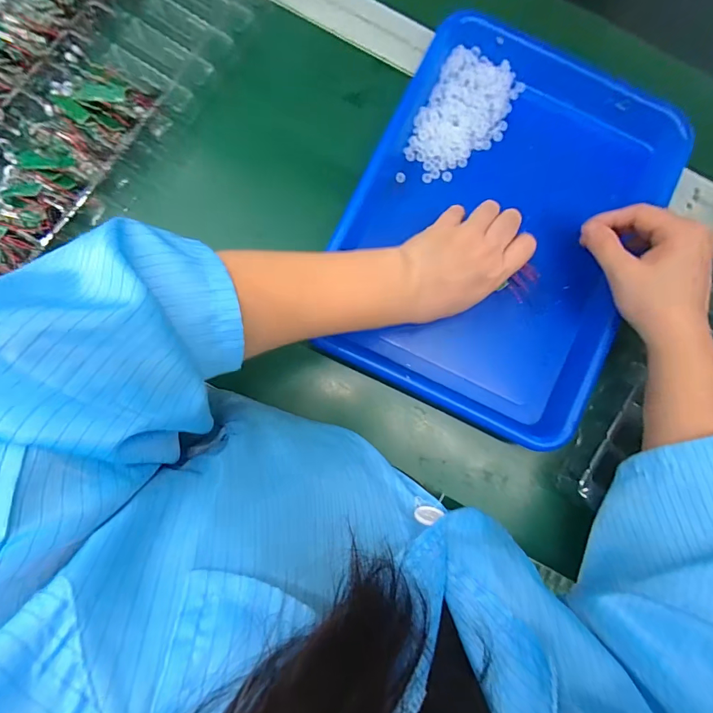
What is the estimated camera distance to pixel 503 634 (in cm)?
18.3

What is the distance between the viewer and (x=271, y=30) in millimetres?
387

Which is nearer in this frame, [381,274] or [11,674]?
[11,674]

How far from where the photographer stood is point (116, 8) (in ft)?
1.181

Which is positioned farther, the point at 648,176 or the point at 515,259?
the point at 648,176

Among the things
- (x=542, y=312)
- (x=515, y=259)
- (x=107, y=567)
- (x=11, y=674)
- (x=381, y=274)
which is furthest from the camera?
(x=542, y=312)

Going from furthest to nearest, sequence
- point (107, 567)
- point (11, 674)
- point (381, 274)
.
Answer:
point (381, 274) > point (107, 567) > point (11, 674)

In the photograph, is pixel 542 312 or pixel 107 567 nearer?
pixel 107 567

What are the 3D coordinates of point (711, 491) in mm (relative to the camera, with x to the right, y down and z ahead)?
(230, 89, 255)

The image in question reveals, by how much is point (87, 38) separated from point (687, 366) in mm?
539

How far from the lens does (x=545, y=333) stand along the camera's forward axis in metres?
0.356

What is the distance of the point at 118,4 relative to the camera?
0.361 meters

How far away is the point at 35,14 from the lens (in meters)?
0.349

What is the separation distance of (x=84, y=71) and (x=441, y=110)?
1.016 feet

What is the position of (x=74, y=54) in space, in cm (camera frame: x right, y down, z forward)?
(-23.6, -25.0, 34.0)

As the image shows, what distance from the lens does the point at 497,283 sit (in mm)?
312

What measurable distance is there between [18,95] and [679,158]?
1.816 ft

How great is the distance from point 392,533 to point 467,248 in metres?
0.207

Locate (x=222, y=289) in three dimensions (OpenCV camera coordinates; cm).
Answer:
(-7.0, -3.4, 20.5)

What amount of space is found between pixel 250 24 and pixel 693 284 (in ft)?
1.422

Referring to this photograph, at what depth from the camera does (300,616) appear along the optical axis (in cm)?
13.1

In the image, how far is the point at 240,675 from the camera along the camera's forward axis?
0.107 metres

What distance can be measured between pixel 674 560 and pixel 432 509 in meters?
0.163
